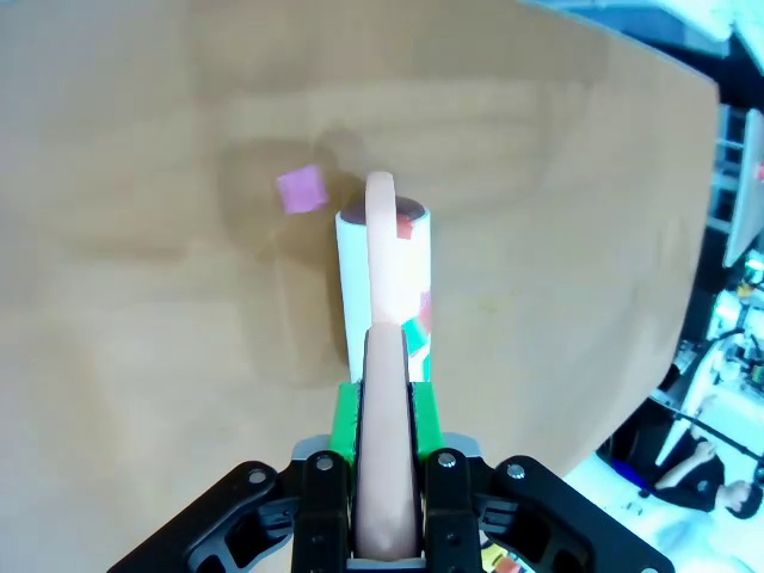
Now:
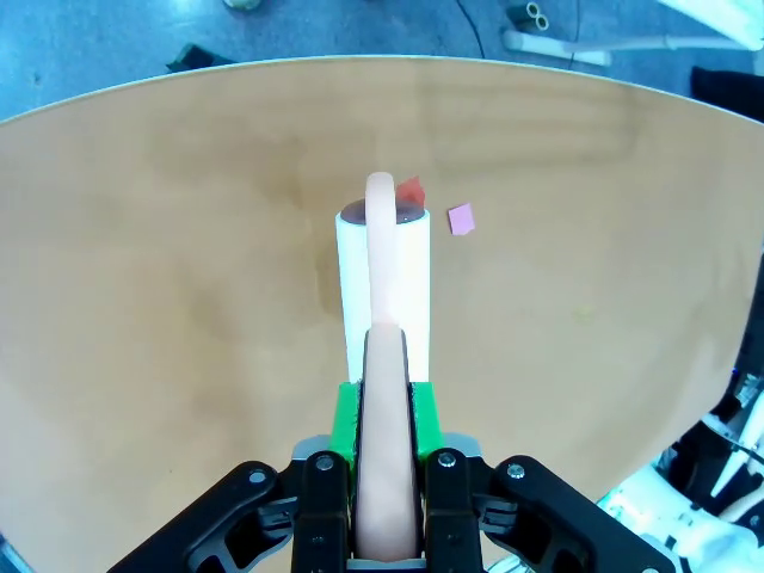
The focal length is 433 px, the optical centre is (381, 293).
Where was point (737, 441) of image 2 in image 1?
[679, 409]
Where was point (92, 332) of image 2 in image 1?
out of view
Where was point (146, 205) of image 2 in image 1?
out of view
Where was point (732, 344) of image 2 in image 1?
[675, 319]
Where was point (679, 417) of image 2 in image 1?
[621, 403]
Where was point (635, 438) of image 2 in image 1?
[572, 435]
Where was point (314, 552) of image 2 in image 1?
on the gripper
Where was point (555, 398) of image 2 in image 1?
[468, 412]
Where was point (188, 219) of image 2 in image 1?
out of view
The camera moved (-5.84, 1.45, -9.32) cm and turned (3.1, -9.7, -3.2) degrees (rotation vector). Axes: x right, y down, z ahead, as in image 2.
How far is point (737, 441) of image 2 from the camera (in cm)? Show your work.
Match in image 1: (679, 409)
Lens distortion: too large to triangulate
Depth by eye ≈ 131.7 cm
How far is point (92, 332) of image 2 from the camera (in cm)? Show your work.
Match in image 1: out of view, so can't triangulate
Depth by eye ≈ 22.2 cm
